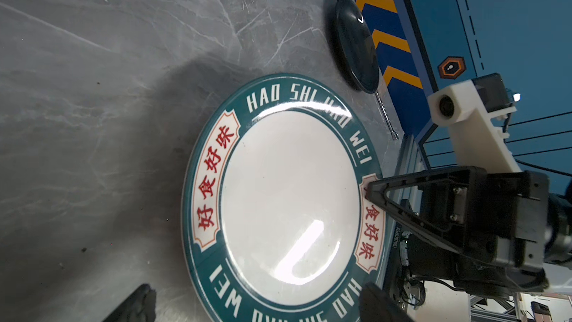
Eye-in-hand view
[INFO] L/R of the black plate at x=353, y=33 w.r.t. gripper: right
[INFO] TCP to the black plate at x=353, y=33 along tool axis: 15.3 inches
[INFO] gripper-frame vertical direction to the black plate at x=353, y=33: up
